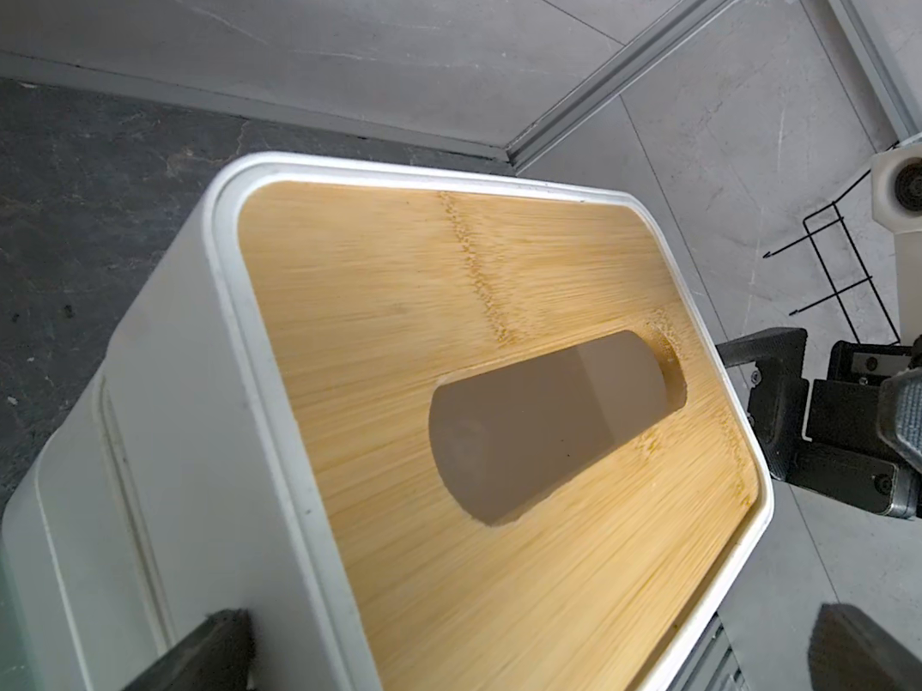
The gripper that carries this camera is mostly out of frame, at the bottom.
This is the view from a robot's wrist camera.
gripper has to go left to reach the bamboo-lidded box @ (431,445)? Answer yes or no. Yes
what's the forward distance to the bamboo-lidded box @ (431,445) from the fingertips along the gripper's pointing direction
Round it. ~3 centimeters
